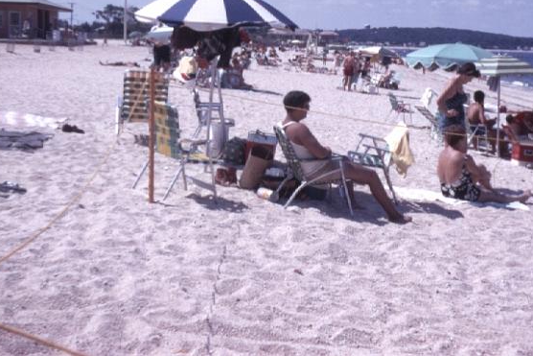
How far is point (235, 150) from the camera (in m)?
6.715
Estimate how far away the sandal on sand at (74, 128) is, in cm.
770.3
